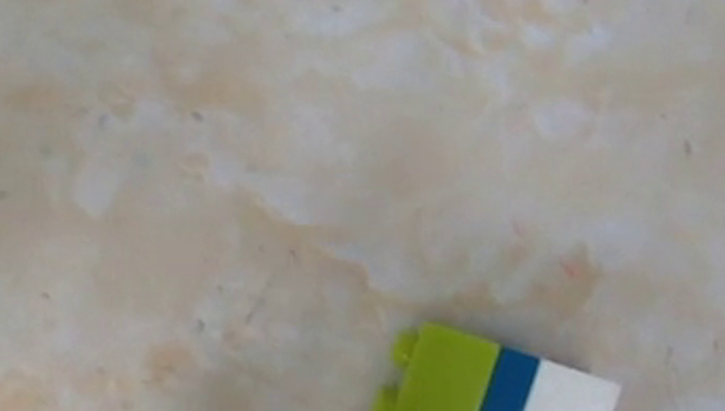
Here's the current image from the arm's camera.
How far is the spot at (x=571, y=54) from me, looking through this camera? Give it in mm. About 269mm.
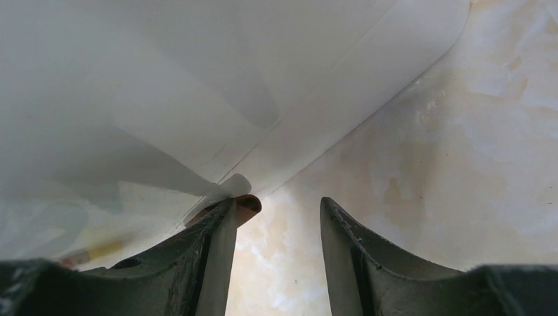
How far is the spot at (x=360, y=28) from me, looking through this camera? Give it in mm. About 86mm.
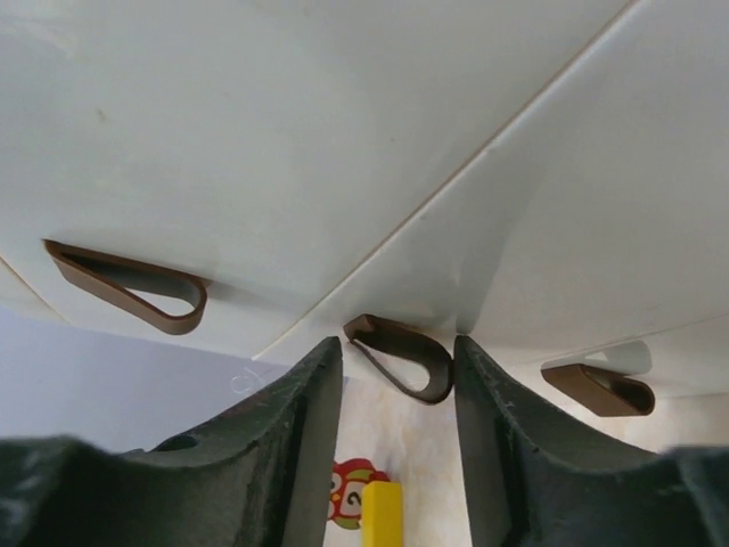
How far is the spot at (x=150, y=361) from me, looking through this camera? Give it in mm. About 605mm.
